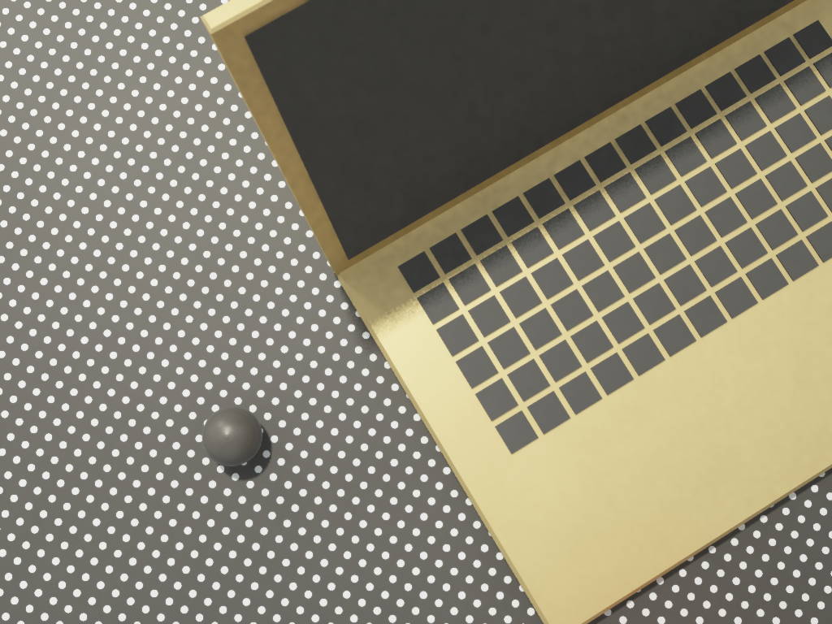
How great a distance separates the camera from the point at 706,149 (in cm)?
46.8

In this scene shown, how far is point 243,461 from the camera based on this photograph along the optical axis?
436mm

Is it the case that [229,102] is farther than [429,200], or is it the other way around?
[229,102]

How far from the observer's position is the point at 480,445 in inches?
17.55

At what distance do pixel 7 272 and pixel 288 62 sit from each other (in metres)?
0.245

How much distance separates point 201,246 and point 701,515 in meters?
0.290

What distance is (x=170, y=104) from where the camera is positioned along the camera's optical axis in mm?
482

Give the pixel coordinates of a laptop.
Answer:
(574, 252)

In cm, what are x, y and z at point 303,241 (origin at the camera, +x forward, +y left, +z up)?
(47.2, 6.0, 3.7)

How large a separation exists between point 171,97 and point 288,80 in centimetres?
19.6

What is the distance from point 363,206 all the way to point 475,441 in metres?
0.130

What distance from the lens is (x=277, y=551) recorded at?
449 mm

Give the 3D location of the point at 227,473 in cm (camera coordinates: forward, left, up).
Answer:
(45.4, 9.6, -8.2)

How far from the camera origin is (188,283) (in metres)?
0.468

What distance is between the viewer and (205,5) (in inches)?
19.29

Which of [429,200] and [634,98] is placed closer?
[429,200]

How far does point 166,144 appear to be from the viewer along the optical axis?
479mm
